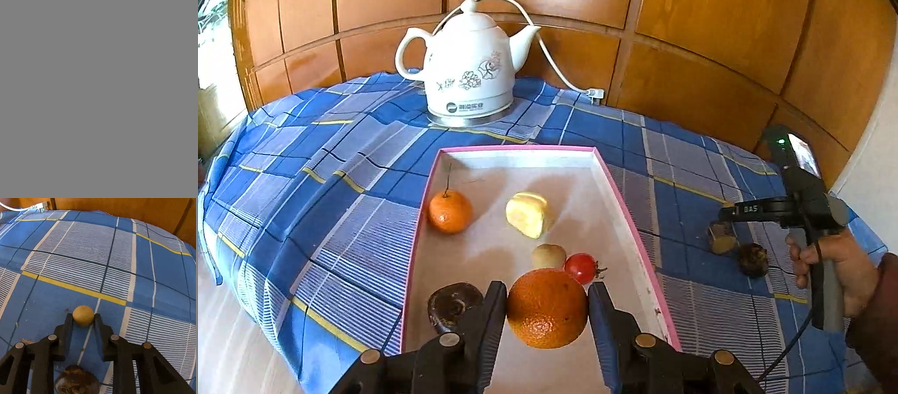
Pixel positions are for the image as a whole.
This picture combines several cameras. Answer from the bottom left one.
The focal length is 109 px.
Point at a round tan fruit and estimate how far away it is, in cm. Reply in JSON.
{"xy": [83, 315], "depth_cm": 11.2}
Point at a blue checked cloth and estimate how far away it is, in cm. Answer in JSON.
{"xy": [103, 252], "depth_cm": 17.1}
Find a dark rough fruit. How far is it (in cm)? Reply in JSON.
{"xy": [76, 380], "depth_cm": 7.8}
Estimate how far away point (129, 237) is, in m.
0.187
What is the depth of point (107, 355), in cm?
6.6
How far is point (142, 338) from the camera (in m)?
0.113
